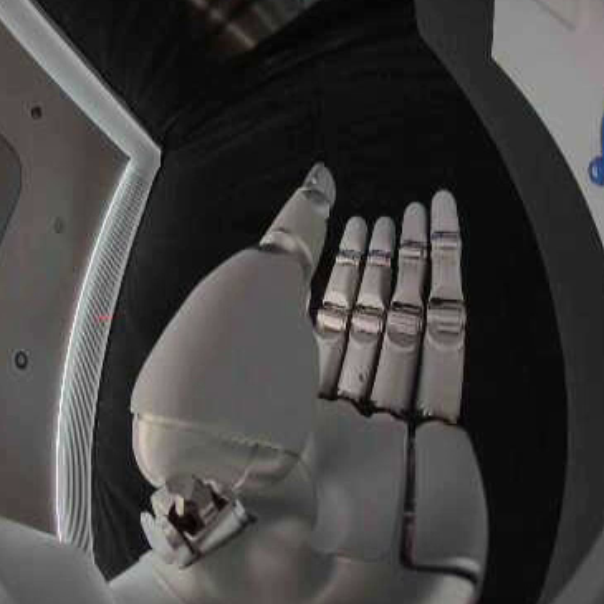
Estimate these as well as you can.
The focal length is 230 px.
In this picture, how far from the camera is the spot at pixel x=479, y=229?
Answer:
roughly 43.2cm
If I'm looking through this camera, how far away is the spot at pixel x=298, y=78?
Answer:
roughly 84.2cm
Range to the spot at pixel x=383, y=67?
Answer:
roughly 64.2cm
Between the spot at pixel x=389, y=121 and the spot at pixel x=136, y=189, how far is it?
Answer:
roughly 176.9cm
Between the spot at pixel x=174, y=35 and the spot at pixel x=470, y=111, what's closest to the camera?
Answer:
the spot at pixel x=470, y=111
What's the depth to the spot at pixel x=389, y=121?
Answer:
roughly 59.5cm
Give the depth of the spot at pixel x=136, y=189 relative to the camera.
Answer:
roughly 137.5cm
